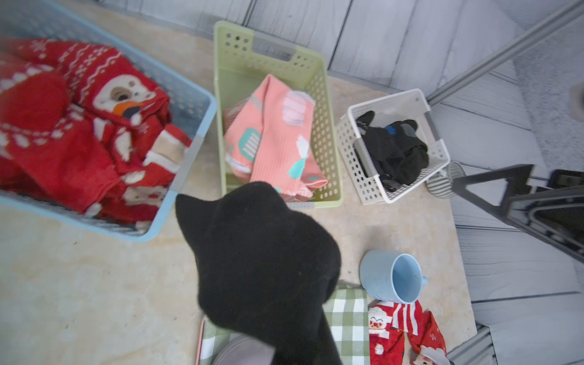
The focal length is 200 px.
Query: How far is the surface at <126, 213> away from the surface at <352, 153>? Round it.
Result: 41cm.
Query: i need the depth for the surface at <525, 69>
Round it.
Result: 55cm.
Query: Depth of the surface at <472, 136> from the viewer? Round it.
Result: 65cm.
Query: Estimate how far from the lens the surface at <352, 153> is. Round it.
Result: 45cm.
